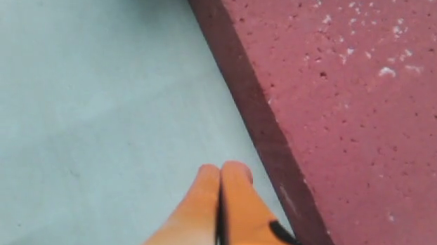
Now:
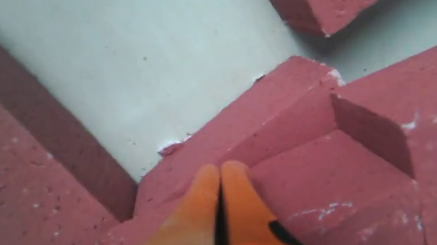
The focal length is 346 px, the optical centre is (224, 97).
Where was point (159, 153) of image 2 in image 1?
out of view
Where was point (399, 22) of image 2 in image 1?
out of view
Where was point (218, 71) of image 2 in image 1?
out of view
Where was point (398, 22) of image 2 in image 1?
out of view
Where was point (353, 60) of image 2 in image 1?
out of view
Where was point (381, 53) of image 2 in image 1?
out of view
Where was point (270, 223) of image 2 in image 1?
on the gripper
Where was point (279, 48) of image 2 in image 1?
out of view
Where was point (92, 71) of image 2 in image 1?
out of view
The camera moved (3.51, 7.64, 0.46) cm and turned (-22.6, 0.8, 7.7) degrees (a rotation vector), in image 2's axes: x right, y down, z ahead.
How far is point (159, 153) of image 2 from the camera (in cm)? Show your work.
Match in image 1: out of view, so can't triangulate
Estimated depth ≈ 20.2 cm
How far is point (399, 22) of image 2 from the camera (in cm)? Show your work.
Match in image 1: out of view, so can't triangulate
Estimated depth ≈ 21.0 cm
